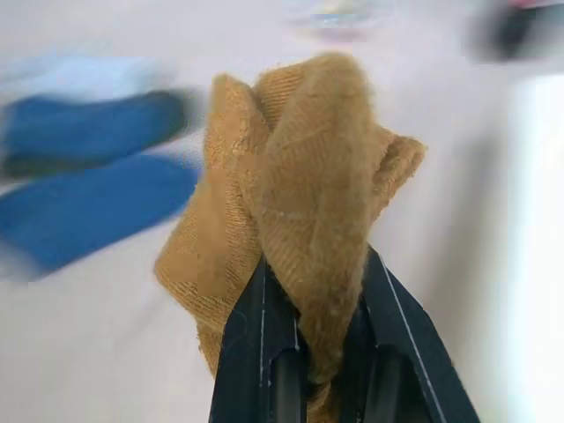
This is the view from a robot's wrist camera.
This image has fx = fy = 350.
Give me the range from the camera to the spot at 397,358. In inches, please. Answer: roughly 2 in
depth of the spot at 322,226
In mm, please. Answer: roughly 62 mm
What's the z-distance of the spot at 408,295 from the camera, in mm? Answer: roughly 65 mm
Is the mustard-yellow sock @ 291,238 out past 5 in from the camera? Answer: no
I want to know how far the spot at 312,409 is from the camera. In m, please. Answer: roughly 0.07 m
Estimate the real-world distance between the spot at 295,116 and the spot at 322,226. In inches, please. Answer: roughly 1 in
